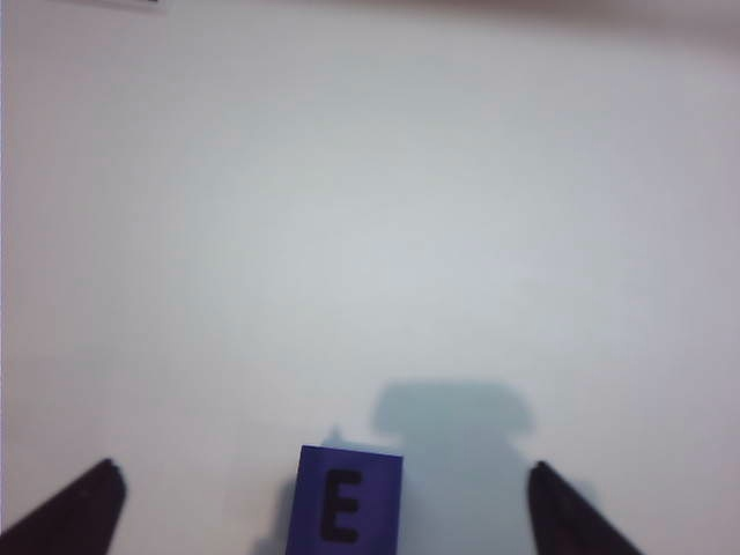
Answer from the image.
The gap between the jaw tips and the purple block at (346, 504) is about 0.174 metres.
